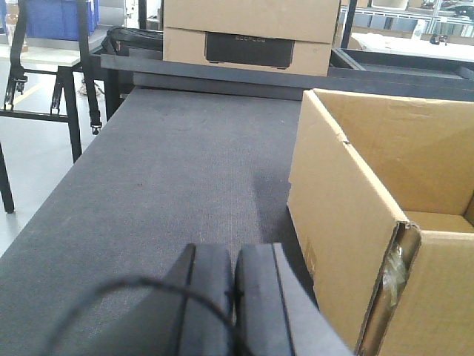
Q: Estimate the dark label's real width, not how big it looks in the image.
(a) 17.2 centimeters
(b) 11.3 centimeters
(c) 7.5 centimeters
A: (c) 7.5 centimeters
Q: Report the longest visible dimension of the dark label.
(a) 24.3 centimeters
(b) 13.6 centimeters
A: (a) 24.3 centimeters
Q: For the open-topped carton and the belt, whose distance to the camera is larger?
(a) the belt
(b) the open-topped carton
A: (a) the belt
